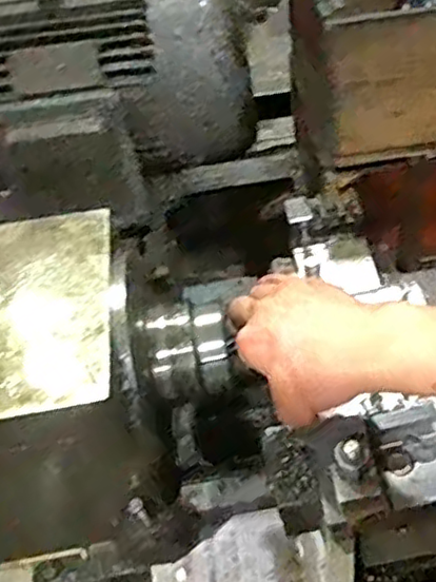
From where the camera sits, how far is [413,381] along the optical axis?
14.38 inches

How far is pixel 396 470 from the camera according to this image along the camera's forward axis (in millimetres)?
450

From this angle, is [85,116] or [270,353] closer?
[270,353]

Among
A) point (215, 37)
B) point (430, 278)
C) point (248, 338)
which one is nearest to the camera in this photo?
point (248, 338)

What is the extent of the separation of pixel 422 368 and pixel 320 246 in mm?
283

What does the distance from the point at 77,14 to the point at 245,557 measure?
536 millimetres

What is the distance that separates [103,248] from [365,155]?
0.301m

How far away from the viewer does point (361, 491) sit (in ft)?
1.309

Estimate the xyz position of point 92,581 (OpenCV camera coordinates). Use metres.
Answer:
(-0.109, 0.258, 0.634)

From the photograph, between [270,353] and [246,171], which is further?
[246,171]

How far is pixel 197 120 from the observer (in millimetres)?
715

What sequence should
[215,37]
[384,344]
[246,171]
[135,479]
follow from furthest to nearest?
[246,171] → [215,37] → [135,479] → [384,344]

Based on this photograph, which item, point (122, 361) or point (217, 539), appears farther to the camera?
point (217, 539)

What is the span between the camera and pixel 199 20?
0.691 m

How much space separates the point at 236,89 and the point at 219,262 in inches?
28.87

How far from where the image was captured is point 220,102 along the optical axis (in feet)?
2.309

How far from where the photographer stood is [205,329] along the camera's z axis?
1.574 feet

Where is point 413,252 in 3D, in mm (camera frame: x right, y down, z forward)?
(225, -44, 763)

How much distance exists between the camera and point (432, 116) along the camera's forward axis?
62.5 centimetres

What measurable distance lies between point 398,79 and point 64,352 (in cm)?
37.8

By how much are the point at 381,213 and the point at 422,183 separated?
2.15 inches

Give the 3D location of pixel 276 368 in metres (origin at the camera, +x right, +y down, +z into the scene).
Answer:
(0.035, 0.046, 0.402)

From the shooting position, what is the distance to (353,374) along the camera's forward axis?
1.239 feet
